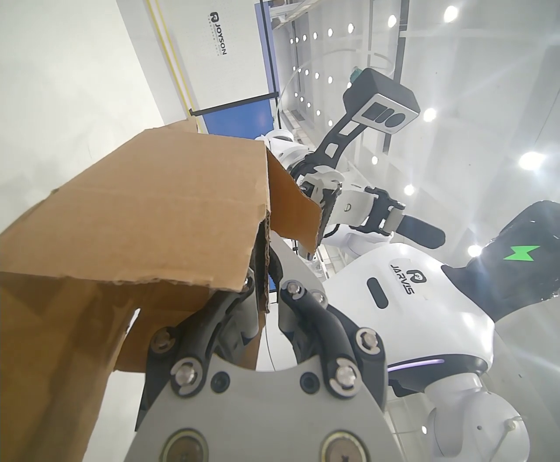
- Which is further into the scene, the spot at (395, 185) or the spot at (445, 293)?
= spot at (395, 185)
- Which is further into the scene, the blue panel at pixel (239, 114) or the spot at (88, 103)?
= blue panel at pixel (239, 114)
- Which is further into the scene, the plain white wall at pixel (65, 65) or the spot at (228, 26)?
= spot at (228, 26)
